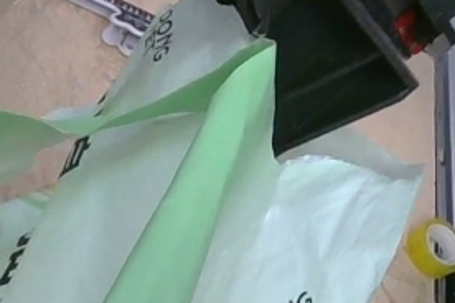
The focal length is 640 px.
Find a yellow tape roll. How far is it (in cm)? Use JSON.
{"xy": [434, 247], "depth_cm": 53.2}
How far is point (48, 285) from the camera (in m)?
0.179
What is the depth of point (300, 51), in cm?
20.4
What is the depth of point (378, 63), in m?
0.208
